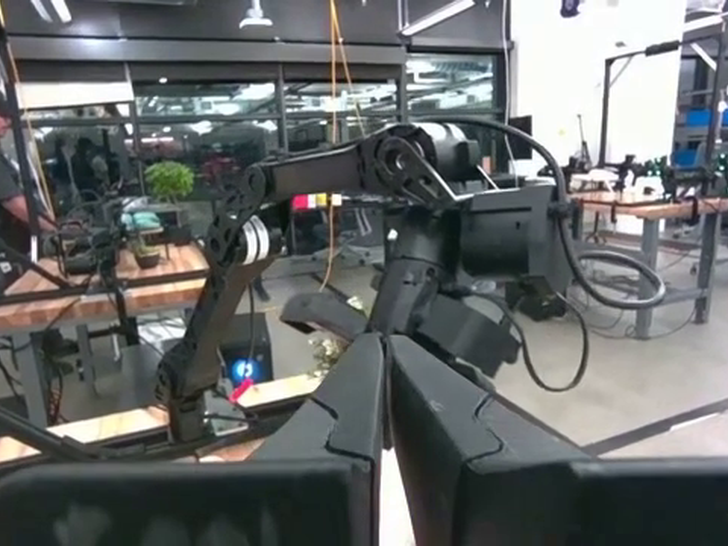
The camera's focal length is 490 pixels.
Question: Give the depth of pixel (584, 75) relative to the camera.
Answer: 4.65 m

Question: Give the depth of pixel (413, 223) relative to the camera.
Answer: 0.39 m

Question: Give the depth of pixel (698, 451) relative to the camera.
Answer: 2.08 m

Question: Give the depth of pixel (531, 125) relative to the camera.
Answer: 4.09 m

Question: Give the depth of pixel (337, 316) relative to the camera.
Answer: 0.34 m

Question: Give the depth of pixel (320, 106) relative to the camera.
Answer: 4.91 m

